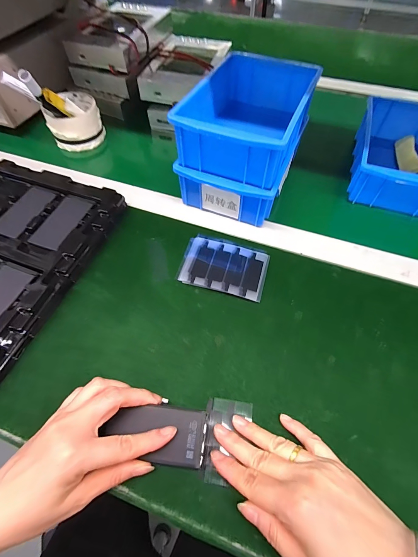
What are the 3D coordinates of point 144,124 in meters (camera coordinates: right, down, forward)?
(-0.129, -0.307, 0.568)

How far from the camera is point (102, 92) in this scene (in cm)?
53.2

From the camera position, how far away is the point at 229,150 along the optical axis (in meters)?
0.314

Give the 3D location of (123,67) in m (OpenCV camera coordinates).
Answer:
(-0.148, -0.362, 0.488)

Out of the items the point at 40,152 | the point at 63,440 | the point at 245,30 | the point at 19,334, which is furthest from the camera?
the point at 245,30

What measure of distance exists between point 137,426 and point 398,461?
0.758 feet

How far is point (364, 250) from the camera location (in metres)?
0.371

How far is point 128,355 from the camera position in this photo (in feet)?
0.974

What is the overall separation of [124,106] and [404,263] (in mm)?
534

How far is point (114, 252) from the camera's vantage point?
368mm

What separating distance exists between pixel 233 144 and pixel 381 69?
2.055 ft

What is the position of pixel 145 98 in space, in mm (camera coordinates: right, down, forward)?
(-112, -318, 502)

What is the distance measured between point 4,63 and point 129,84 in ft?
0.630

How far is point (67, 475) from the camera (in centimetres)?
19.9

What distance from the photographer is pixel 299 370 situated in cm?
29.2

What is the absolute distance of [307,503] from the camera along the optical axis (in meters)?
0.183

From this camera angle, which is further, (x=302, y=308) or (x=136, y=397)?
(x=302, y=308)

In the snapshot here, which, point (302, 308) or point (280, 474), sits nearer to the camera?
point (280, 474)

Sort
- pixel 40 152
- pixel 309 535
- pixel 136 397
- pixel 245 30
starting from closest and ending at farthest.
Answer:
pixel 309 535
pixel 136 397
pixel 40 152
pixel 245 30

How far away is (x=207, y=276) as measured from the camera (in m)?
0.340

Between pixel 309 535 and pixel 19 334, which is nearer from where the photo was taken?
pixel 309 535

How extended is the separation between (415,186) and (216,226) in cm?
26.0

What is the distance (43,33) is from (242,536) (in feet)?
2.452
